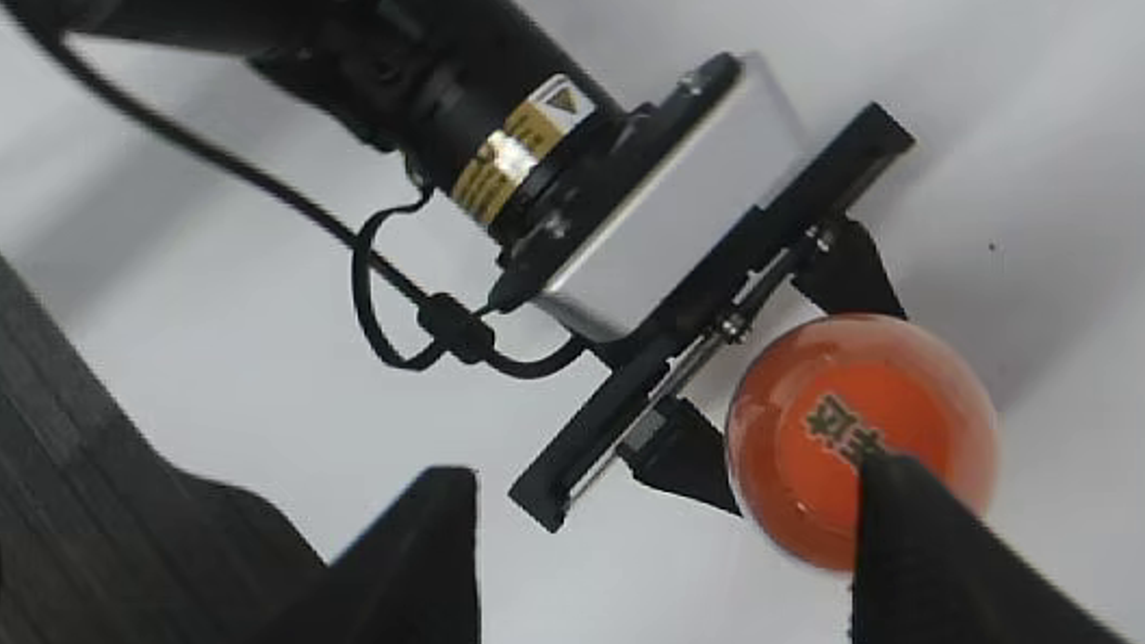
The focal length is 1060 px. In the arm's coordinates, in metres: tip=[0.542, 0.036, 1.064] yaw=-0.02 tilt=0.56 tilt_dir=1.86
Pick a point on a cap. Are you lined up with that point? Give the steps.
Cap: at (855, 428)
Where the gripper would land: (748, 495)
Error right in the image ≈ 0.021 m
Error up in the image ≈ 0.012 m
Image right, in the arm's axes = (cos(yaw), sin(yaw)) = (cos(-0.02), sin(-0.02)) = (1.000, -0.020)
Image up, in the arm's axes = (-sin(yaw), cos(yaw)) = (0.020, 1.000)
Move = error right · image right + error up · image up = 0.021 · (1.000, -0.020) + 0.012 · (0.020, 1.000) = (0.021, 0.012) m
New position = tip + move = (0.542, 0.036) + (0.021, 0.012) = (0.563, 0.048) m
Length of the move = √(0.021² + 0.012²) = 0.024 m
Lined up (within 0.02 m)? 0.024 ≥ 0.02, so no
